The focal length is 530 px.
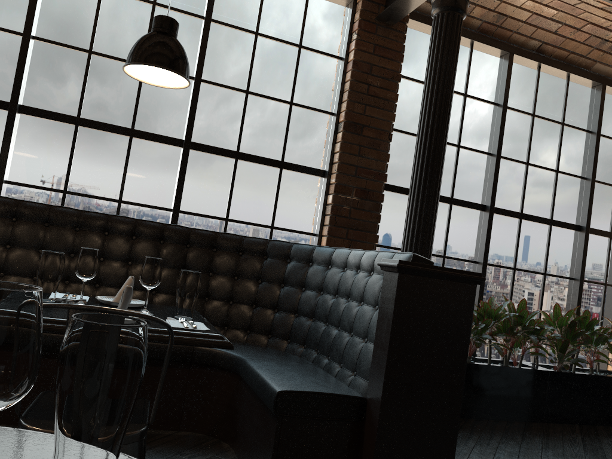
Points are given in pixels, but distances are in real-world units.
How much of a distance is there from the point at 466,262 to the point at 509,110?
5.24 feet

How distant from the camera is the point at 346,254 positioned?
328 cm

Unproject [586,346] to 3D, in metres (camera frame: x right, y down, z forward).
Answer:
(2.71, 1.13, 5.11)

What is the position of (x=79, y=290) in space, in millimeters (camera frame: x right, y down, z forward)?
(-1433, 387, 3348)

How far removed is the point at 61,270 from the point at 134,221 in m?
1.36

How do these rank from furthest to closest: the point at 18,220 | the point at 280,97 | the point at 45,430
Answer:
the point at 280,97
the point at 18,220
the point at 45,430

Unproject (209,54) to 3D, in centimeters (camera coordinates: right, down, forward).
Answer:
(-78, -142, 430)

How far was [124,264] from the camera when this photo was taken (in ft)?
11.4

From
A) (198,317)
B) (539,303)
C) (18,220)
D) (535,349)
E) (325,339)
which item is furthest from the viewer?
(539,303)

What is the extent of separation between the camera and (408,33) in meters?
4.93

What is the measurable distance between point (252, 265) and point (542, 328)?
271 cm

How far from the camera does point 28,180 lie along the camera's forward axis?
152 inches

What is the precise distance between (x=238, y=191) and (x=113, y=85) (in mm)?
1253

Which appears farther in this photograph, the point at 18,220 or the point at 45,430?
the point at 18,220

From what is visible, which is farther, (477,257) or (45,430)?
(477,257)

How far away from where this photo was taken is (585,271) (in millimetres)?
5615

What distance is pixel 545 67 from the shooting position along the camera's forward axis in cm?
543

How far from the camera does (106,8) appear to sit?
4.04 metres

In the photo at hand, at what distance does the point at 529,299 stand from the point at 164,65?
4.48 m

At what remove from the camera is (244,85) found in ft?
14.4

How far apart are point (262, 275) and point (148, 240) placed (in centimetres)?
80

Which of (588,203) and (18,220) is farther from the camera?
(588,203)

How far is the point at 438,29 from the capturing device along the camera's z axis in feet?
11.6
